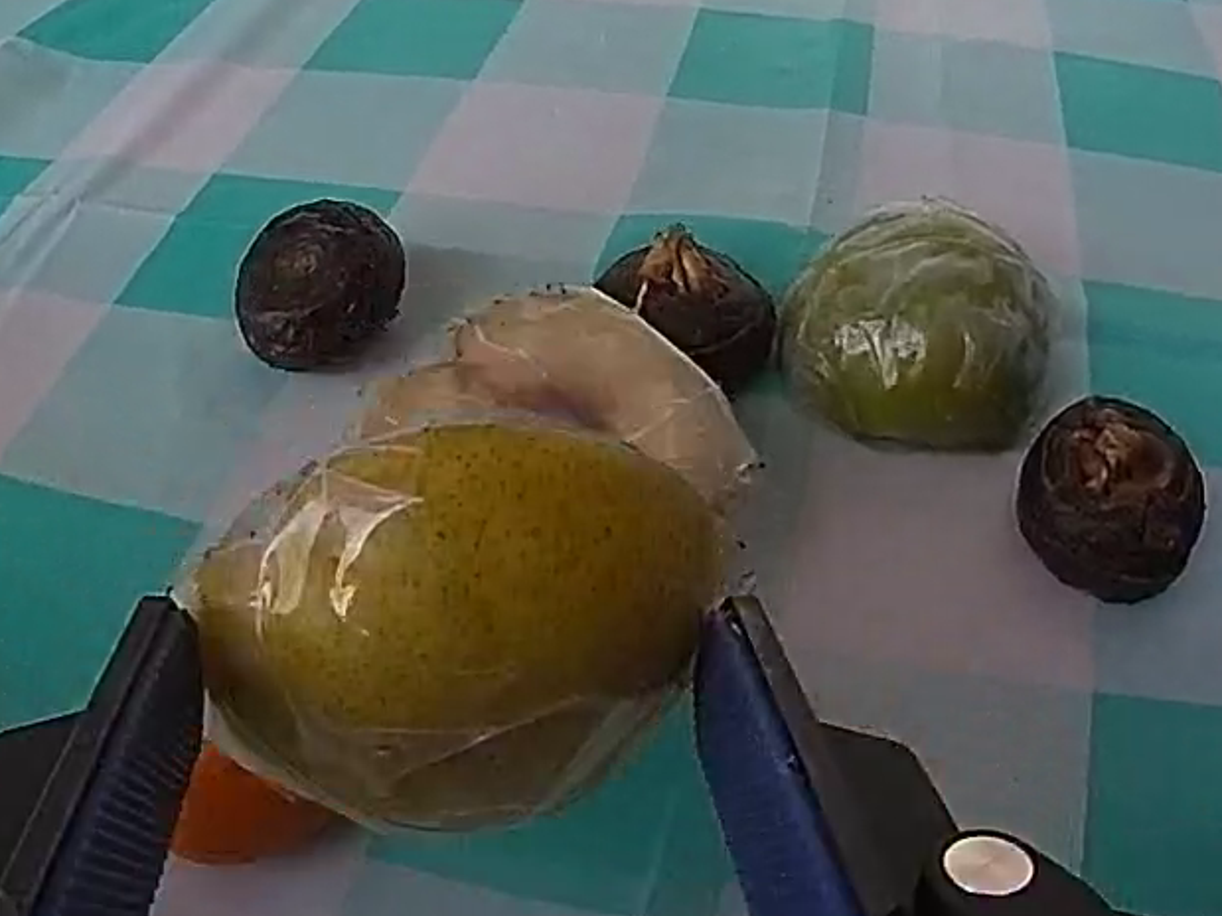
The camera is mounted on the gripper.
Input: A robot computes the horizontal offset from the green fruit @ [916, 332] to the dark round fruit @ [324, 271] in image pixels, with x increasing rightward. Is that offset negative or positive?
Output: negative
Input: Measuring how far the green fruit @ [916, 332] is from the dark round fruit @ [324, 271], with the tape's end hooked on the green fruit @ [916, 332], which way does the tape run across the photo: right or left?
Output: left
